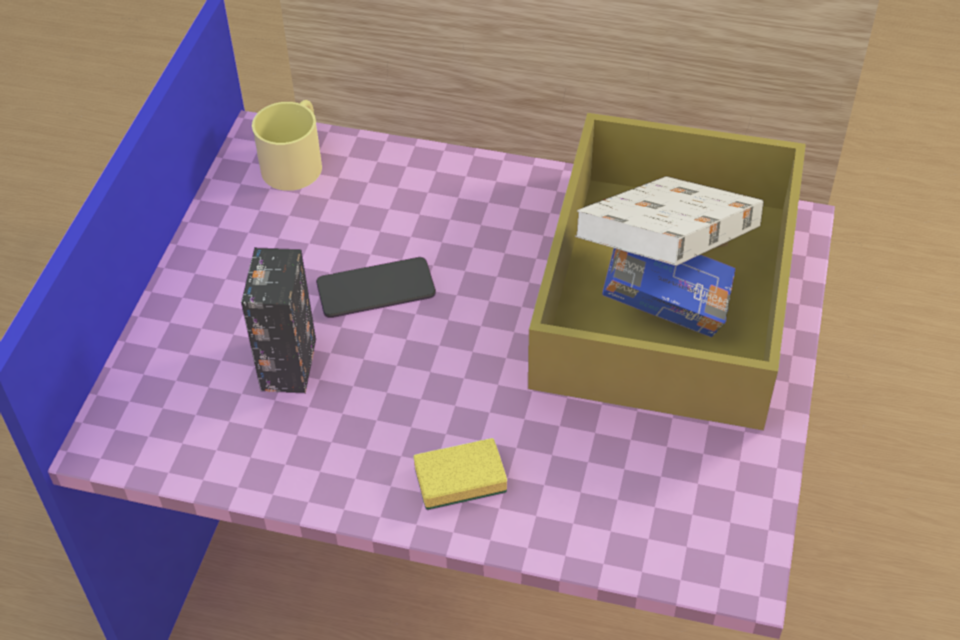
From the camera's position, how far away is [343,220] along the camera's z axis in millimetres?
1983

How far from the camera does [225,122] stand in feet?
6.832

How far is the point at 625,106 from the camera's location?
7.428 ft

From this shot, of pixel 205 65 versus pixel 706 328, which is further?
pixel 205 65

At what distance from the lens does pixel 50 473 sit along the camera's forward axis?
1717 mm

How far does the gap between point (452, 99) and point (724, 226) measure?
74.3cm

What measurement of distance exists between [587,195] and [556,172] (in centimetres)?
6.6

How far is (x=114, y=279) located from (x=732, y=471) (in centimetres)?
81.9

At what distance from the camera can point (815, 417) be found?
2.501 meters

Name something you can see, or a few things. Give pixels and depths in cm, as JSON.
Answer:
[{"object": "box", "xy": [672, 289], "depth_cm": 176.9}, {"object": "mug", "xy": [289, 157], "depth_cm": 197.4}]

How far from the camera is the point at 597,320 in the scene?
1.854m

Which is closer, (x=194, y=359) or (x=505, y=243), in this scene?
(x=194, y=359)

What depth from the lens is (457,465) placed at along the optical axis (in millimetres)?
1679

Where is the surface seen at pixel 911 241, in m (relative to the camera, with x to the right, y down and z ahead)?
(0.855, -0.156, 2.774)

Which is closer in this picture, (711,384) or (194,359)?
(711,384)

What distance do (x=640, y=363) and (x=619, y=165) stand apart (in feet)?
1.315

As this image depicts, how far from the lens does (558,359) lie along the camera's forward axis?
1725mm

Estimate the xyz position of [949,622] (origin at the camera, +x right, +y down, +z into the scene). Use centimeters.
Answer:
(75.1, 48.4, 223.8)
